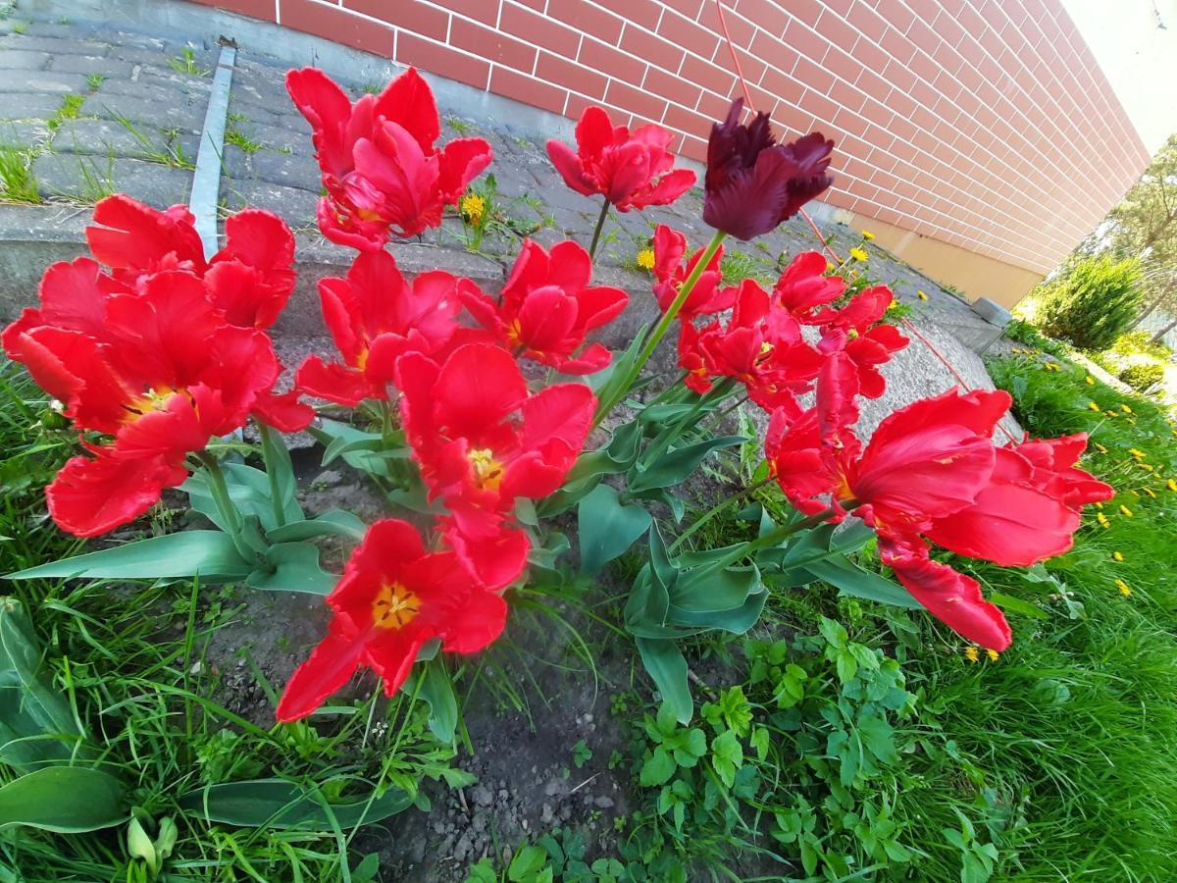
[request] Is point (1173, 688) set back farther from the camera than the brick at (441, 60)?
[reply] No.
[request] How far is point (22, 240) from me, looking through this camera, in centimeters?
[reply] 72.2 centimeters.
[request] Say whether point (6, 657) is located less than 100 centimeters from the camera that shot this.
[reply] Yes.
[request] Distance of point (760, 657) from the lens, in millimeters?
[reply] 804 millimeters.
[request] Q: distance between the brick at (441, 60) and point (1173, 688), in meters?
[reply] 1.821 meters.
